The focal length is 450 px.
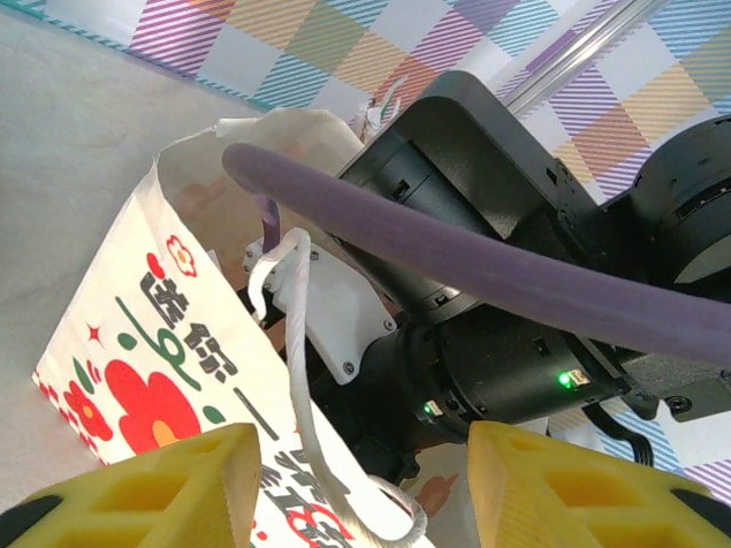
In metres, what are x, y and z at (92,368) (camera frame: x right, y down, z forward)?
(-0.147, 0.051, 0.239)

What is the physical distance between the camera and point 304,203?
7.5 cm

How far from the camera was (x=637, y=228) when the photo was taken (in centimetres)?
14.7

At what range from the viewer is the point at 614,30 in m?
0.72

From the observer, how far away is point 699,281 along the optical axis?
0.365 feet

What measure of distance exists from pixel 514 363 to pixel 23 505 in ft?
0.43

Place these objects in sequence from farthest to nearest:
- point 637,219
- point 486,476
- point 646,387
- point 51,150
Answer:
point 51,150
point 637,219
point 646,387
point 486,476

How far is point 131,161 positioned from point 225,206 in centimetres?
32.1

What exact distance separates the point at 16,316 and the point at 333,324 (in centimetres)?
27.7

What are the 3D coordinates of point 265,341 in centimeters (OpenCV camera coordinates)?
(-3.2, 2.1, 14.4)

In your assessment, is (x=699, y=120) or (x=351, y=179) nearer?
(x=351, y=179)

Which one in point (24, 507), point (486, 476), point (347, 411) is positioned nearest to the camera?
point (24, 507)

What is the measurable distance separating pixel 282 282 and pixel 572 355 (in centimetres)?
12.1

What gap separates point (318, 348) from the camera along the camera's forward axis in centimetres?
20.3

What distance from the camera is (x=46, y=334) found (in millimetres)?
342

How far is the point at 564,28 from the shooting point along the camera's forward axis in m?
0.73

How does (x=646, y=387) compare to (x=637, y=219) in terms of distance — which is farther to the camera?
(x=637, y=219)

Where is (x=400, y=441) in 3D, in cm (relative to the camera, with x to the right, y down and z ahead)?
(1.5, 7.3, 19.8)

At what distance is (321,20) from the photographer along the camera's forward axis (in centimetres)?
59.9

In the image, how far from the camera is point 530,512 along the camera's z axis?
0.203 feet

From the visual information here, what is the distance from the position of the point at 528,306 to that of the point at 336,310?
0.16 m

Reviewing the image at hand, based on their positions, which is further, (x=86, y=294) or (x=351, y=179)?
(x=86, y=294)

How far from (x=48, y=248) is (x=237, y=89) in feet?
1.26
